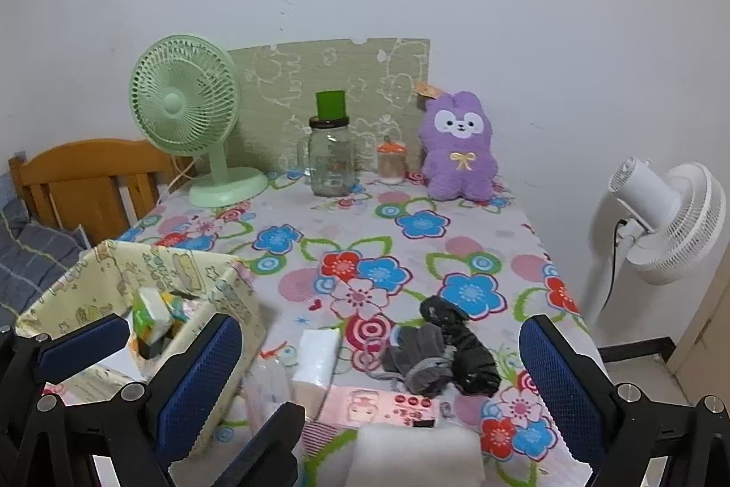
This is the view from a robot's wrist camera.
Turn the picture a full 360 degrees. Is the green fan near [187, 115] now to the left or right of the pink pack near [383, 407]? left
Which border of the image, left or right, is nearer to the green fan near [187, 115]? left
Would the white tissue pack near [317, 356] need a longer hook than the green fan near [187, 115] to pull it in to the camera? no
From the camera's spot, on which side of the purple plush rabbit should I tell someone to look for the white floor fan near [666, 223], left or right? right
If the wrist camera were rolled a full turn about its viewing axis before the shot, which side of the white tissue pack near [317, 356] would the purple plush rabbit appear on, left or right? right
If your gaze crosses the photo side to side and lands on the pink pack near [383, 407] earlier than the white floor fan near [666, 223], which edge is it heading toward, left or right? right
